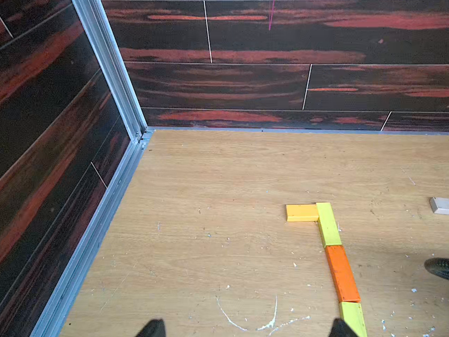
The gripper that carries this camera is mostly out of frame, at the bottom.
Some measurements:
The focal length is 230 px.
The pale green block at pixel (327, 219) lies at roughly 0.441 meters from the camera.
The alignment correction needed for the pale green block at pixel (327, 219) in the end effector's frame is 0.162 meters to the right and 0.144 meters down.
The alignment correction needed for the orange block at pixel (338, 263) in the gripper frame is 0.163 meters to the right and 0.178 meters down.
